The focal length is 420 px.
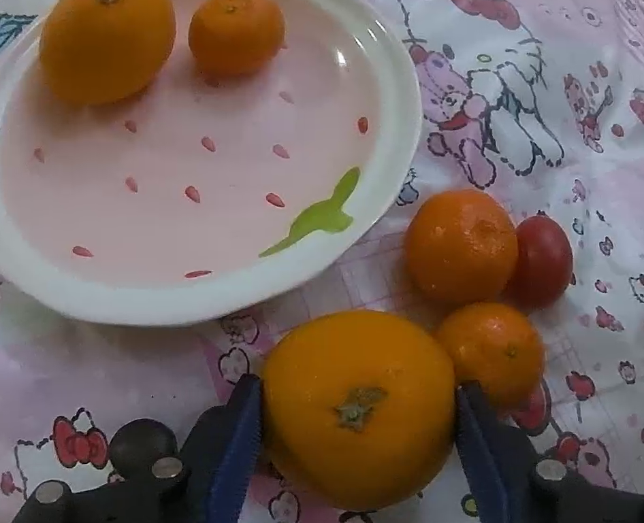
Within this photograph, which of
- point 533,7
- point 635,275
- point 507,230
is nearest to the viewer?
point 507,230

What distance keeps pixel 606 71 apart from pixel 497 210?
0.588ft

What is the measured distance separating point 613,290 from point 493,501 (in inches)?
5.51

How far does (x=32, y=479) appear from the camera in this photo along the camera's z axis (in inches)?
4.35

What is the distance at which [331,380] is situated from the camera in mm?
102

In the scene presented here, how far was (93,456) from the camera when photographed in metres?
0.12

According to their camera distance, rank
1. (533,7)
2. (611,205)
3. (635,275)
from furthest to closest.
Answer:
(533,7), (611,205), (635,275)

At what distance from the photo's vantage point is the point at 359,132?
0.17 meters

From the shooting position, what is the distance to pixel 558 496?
5.9 centimetres

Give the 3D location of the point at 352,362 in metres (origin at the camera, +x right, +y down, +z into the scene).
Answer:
(0.008, 0.026, 0.105)

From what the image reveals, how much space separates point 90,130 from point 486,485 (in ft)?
0.64

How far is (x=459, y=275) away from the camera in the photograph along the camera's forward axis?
0.14m

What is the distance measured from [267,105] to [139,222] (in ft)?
0.25

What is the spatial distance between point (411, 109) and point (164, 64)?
4.64 inches

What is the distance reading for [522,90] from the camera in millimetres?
187

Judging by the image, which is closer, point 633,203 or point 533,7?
point 633,203

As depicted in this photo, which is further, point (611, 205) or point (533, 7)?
point (533, 7)

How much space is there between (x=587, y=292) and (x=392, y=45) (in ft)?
0.47

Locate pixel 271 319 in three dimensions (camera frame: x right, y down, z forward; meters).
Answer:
(-0.018, 0.020, 0.146)

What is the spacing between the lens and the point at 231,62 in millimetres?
167

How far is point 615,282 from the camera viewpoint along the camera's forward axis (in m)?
0.16

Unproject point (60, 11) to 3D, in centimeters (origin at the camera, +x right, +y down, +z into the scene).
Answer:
(-10.9, -10.3, 12.5)

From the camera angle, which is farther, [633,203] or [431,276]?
[633,203]
